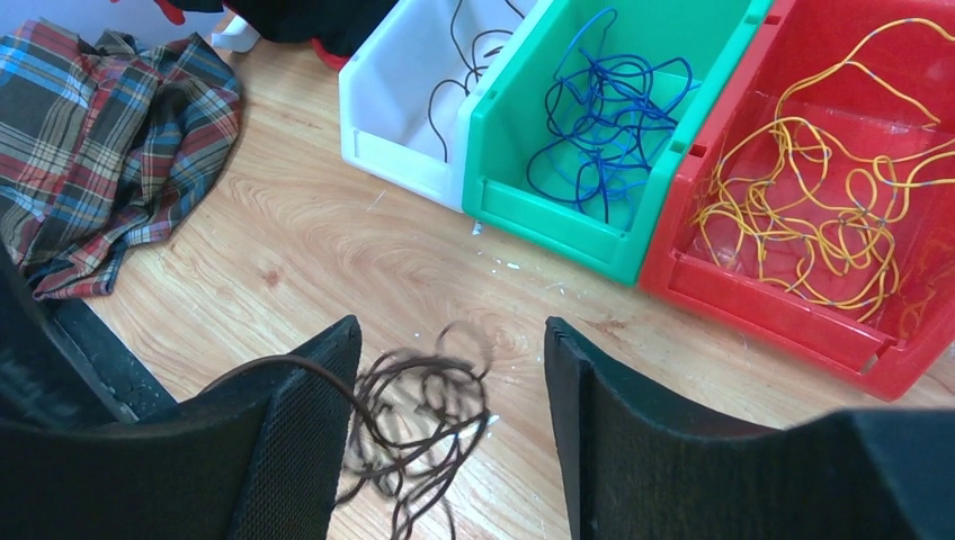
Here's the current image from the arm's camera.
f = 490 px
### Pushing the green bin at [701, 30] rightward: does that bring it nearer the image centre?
No

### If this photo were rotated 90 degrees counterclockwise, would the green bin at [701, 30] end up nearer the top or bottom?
Top

